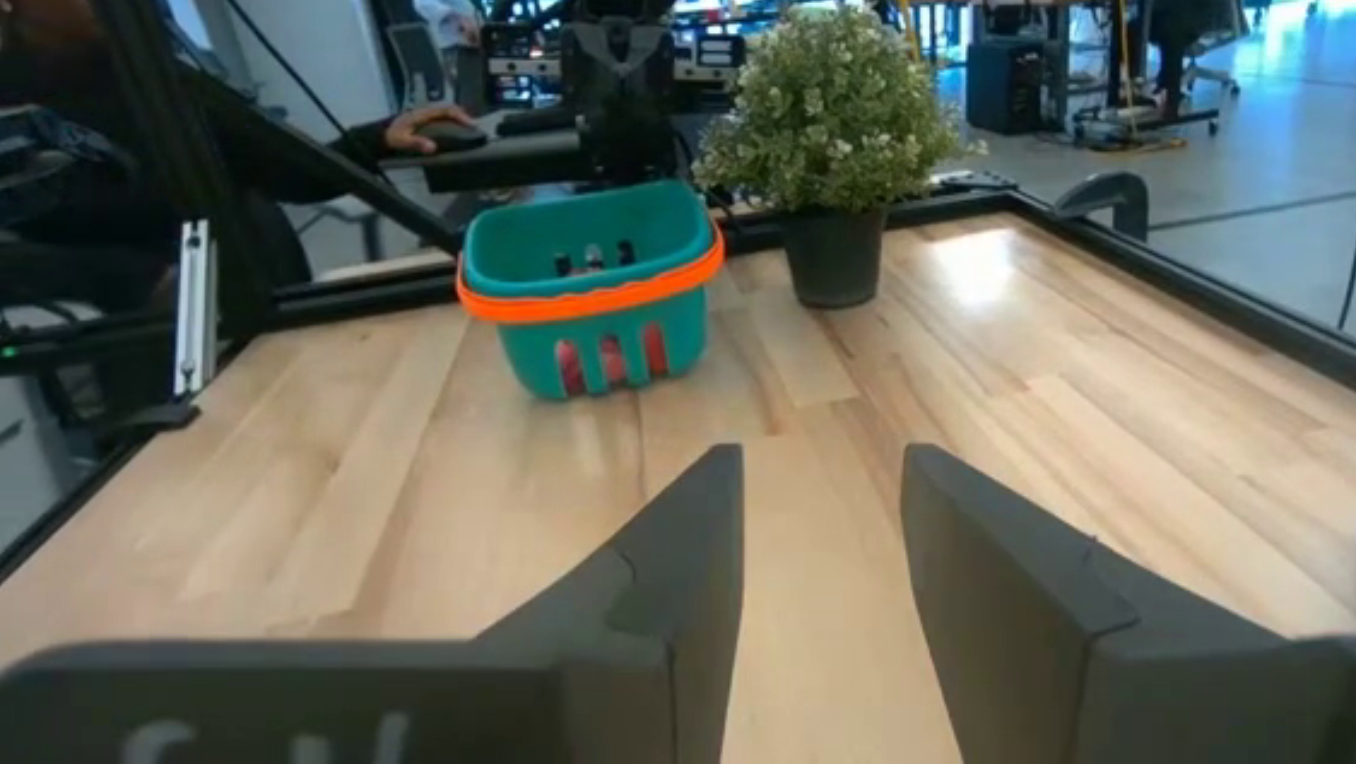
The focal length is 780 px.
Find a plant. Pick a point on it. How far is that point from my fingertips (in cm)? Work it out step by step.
Where the fingertips would meet: pixel (835, 468), depth ≈ 10.9 cm
Plant: pixel (832, 138), depth ≈ 50.9 cm
Forward = object depth − fingertip depth = 50.9 − 10.9 = 40.0 cm
Right of the fingertips ≈ 3.7 cm
Down from the fingertips ≈ -14.7 cm
Distance = √(forward² + right² + down²) = √(40.0² + 3.7² + (-14.7)²) = 42.8 cm
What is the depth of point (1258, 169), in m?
3.793
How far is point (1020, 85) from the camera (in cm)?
465.8
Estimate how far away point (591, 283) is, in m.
0.464
